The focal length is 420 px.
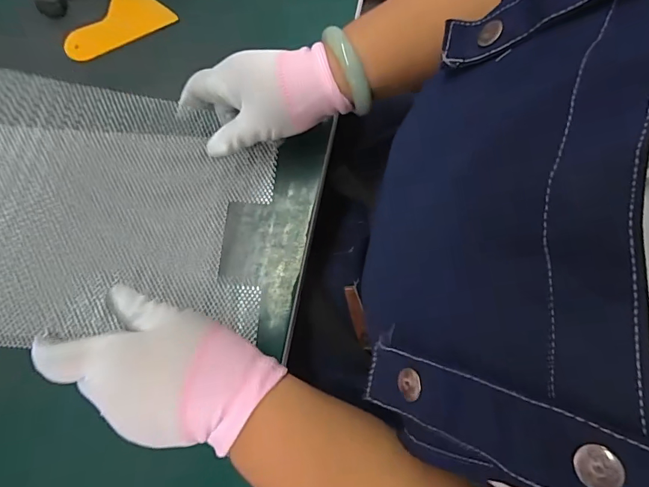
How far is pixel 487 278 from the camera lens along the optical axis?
17.4 centimetres

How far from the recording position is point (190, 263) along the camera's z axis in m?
0.38

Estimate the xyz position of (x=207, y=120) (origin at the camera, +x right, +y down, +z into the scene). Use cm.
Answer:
(-9.9, -10.6, 36.4)

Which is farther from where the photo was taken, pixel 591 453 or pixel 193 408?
pixel 193 408

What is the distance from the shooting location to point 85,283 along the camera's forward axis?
1.174ft

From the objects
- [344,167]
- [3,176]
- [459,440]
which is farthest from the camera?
[344,167]

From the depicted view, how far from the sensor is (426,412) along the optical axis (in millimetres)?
185

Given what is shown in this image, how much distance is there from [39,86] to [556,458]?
16.23 inches

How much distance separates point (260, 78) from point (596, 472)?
0.31 m

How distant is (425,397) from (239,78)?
0.871ft

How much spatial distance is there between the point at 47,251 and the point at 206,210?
0.403 ft

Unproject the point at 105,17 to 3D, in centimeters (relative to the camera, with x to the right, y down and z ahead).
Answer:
(-22.4, -23.3, 44.2)

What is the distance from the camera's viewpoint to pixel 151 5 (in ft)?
1.43

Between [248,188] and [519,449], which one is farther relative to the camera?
[248,188]

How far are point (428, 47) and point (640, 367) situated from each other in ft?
0.85

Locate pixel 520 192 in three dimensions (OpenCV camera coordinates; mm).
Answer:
(81, -21, 166)

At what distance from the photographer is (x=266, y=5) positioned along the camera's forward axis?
0.48 metres

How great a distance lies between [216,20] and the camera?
18.72 inches

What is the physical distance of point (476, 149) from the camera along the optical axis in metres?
0.19

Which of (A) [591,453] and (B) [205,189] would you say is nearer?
(A) [591,453]

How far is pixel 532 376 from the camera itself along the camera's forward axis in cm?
15.1

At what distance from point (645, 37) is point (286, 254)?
0.29 m

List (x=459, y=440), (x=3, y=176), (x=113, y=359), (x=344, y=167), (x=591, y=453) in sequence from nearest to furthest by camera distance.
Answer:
(x=591, y=453) < (x=459, y=440) < (x=113, y=359) < (x=3, y=176) < (x=344, y=167)
